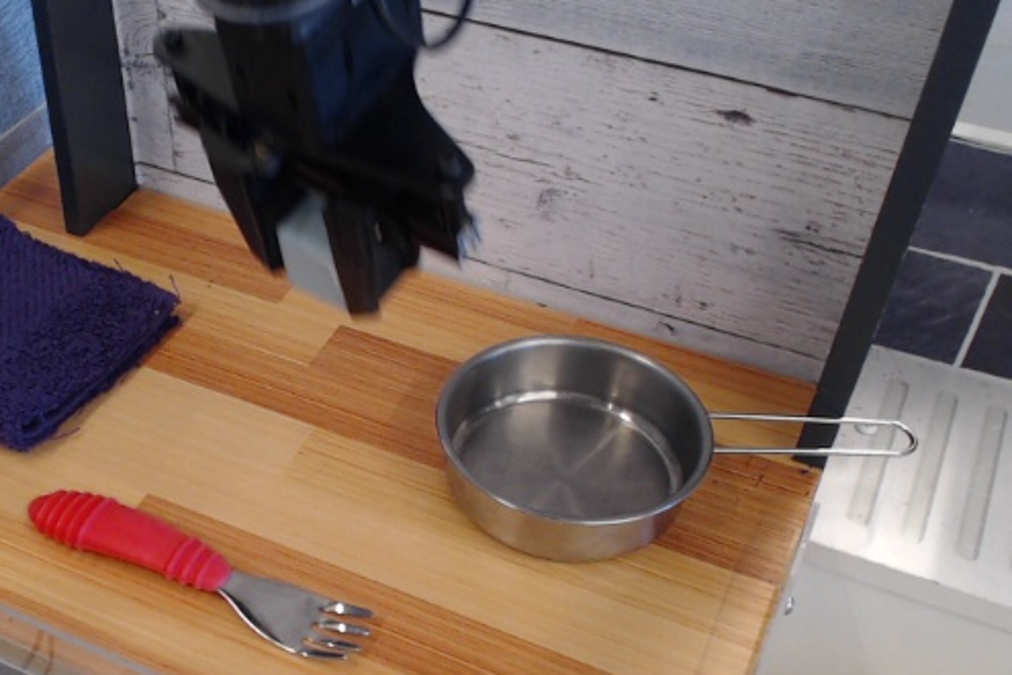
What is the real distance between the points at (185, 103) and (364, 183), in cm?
6.7
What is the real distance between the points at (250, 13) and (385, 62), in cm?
5.3
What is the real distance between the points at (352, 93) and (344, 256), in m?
0.046
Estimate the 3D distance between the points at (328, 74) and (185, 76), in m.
0.054
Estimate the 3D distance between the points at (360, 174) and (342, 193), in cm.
0.9
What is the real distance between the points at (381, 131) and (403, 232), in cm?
2.8
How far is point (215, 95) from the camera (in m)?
0.326
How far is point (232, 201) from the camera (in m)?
0.356
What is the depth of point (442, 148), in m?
0.306
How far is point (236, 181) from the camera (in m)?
0.345
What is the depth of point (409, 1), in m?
0.311
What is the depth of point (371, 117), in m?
0.315
